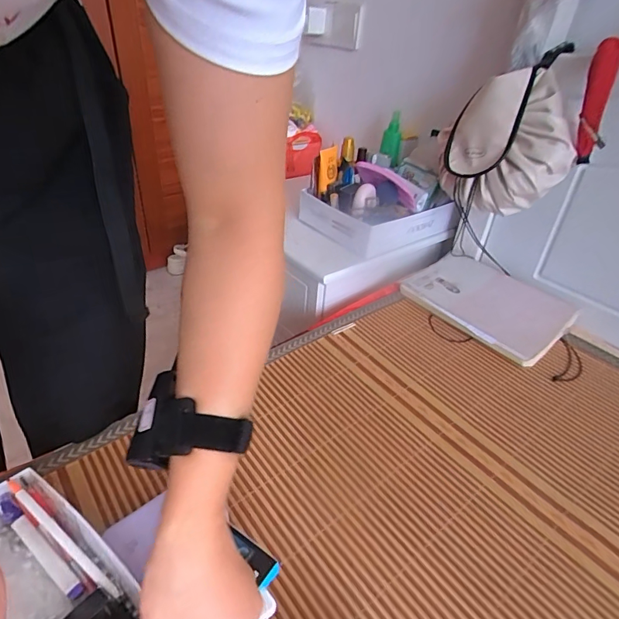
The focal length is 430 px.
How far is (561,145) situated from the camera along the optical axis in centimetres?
69.3

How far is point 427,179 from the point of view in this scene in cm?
88.9

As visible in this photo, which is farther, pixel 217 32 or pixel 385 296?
pixel 385 296

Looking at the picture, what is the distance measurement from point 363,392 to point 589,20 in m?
0.71

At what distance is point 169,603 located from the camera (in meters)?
0.25

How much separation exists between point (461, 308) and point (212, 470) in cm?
80.0

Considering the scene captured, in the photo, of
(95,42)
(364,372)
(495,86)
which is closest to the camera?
(95,42)

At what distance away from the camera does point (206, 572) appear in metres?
0.26

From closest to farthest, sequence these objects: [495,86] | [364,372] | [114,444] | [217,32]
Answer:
1. [217,32]
2. [114,444]
3. [364,372]
4. [495,86]

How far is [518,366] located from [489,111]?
430 millimetres

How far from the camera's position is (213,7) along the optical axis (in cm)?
20.0

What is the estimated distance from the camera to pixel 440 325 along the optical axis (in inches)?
30.42

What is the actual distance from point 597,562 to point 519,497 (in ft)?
0.29

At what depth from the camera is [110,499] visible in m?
0.47

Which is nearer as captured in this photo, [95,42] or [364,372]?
[95,42]

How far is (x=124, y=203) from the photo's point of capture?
0.44 metres

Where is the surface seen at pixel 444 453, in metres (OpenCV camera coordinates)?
(0.171, 0.181, 0.545)

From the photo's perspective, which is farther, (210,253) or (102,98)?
(102,98)

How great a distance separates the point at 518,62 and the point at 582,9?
14.4 cm

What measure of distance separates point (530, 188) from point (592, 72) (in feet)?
0.62

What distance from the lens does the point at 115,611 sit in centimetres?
34.7

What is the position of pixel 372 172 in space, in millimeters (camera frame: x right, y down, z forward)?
(131, -282, 891)

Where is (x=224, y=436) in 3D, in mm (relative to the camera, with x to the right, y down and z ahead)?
(-54, 80, 273)
